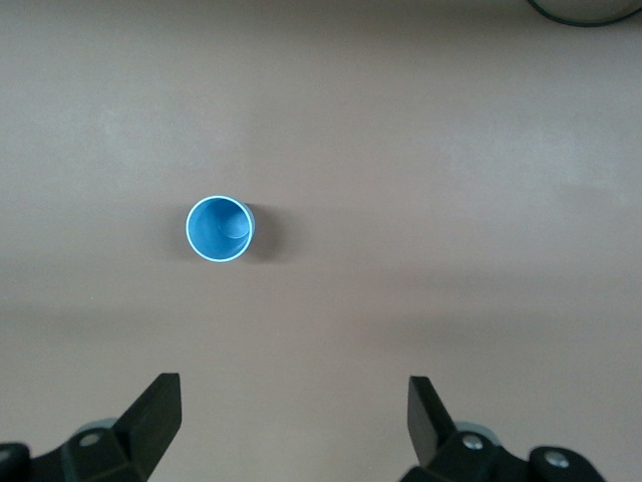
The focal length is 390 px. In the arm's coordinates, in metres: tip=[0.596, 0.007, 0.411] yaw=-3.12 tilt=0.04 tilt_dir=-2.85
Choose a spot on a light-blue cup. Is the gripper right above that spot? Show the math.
Light-blue cup: at (219, 226)
Going straight down, the gripper lands at: (303, 253)
Offset right in the picture ≈ -0.122 m
Offset up in the picture ≈ 0.043 m
Picture right, in the arm's axes = (cos(yaw), sin(yaw)) = (cos(-3.12), sin(-3.12)) = (-1.000, -0.022)
Picture up, in the arm's axes = (-sin(yaw), cos(yaw)) = (0.022, -1.000)
Move = offset right × picture right + offset up × picture up = -0.122 × (-1.000, -0.022) + 0.043 × (0.022, -1.000) = (0.123, -0.040) m
Target = tip + move = (0.596, 0.007) + (0.123, -0.040) = (0.719, -0.033) m
Distance to move = √(0.123² + (-0.040)²) = 0.129 m
Lined up (within 0.02 m)? 0.129 ≥ 0.02, so no
